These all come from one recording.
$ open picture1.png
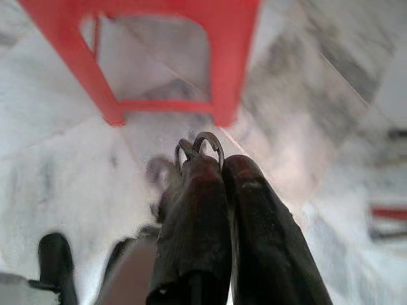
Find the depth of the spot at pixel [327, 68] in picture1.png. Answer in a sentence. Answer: From the look of it, the spot at pixel [327, 68] in picture1.png is 69.3 cm from the camera.
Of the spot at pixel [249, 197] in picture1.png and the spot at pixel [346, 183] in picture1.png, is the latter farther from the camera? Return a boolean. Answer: true
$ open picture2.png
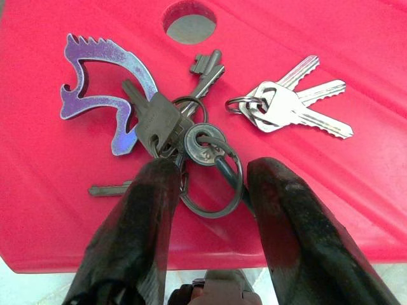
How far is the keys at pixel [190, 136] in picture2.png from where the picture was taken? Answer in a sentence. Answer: The camera sees the keys at pixel [190, 136] in picture2.png at a depth of 11.0 cm.
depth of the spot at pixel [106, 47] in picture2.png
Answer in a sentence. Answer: The spot at pixel [106, 47] in picture2.png is at a depth of 12.6 cm.
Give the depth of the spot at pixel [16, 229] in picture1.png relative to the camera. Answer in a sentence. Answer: Looking through the camera, the spot at pixel [16, 229] in picture1.png is about 61.3 cm away.
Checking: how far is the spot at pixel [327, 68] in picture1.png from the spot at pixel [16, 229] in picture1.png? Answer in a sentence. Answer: The actual distance between the spot at pixel [327, 68] in picture1.png and the spot at pixel [16, 229] in picture1.png is close to 88.7 cm.
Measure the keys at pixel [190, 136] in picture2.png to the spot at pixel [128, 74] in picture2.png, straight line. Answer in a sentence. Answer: The keys at pixel [190, 136] in picture2.png and the spot at pixel [128, 74] in picture2.png are 5.8 cm apart.
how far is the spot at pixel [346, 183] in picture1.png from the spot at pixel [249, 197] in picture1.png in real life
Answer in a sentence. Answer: The real-world distance between the spot at pixel [249, 197] in picture1.png and the spot at pixel [346, 183] in picture1.png is approximately 68.5 cm.
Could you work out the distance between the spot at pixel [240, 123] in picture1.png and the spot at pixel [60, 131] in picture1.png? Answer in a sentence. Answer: The Euclidean distance from the spot at pixel [240, 123] in picture1.png to the spot at pixel [60, 131] in picture1.png measures 45.5 cm.
